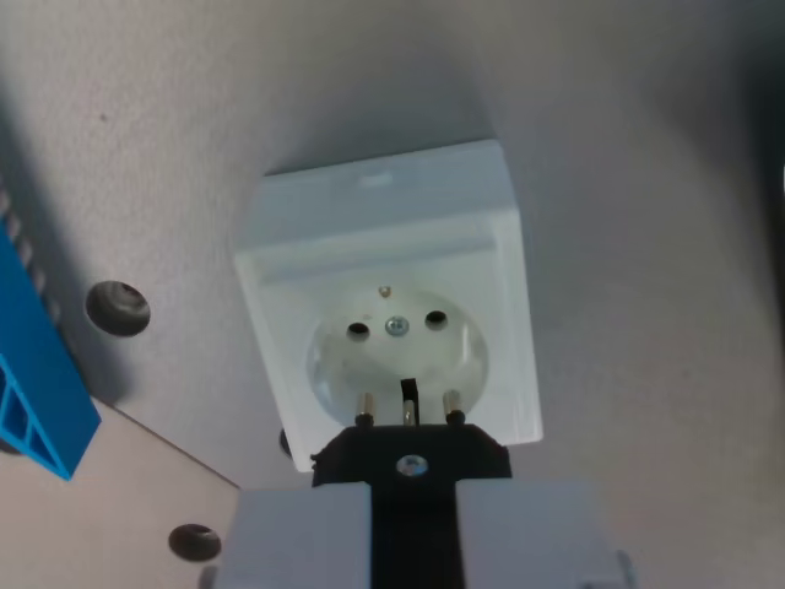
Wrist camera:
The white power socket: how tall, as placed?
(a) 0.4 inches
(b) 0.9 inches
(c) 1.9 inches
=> c
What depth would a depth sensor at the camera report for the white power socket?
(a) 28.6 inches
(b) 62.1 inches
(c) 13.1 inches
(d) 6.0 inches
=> d
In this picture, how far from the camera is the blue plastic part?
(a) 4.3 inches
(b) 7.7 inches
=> b
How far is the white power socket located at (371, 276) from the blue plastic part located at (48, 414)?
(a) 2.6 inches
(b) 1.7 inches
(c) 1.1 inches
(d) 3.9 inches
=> d
